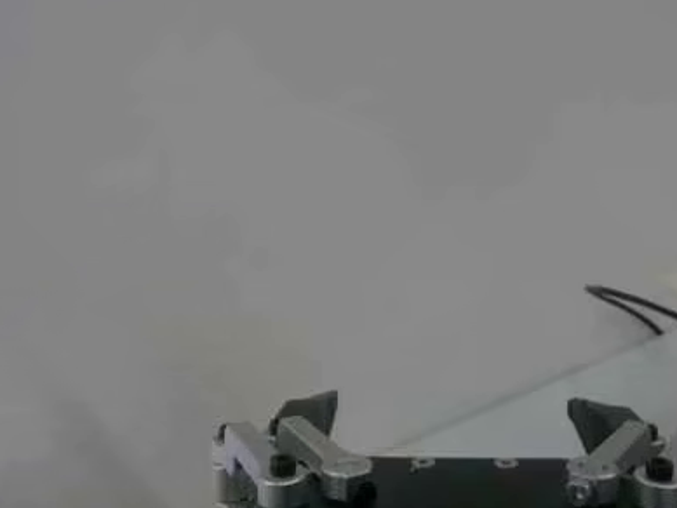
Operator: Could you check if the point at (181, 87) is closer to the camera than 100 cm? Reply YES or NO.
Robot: YES
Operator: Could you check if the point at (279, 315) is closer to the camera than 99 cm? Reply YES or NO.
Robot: YES
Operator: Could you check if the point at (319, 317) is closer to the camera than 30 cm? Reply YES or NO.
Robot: NO
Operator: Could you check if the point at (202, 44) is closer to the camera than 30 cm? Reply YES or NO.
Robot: NO
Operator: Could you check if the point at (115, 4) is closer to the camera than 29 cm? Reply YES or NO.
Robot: NO
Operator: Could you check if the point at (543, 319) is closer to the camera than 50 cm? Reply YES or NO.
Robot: NO
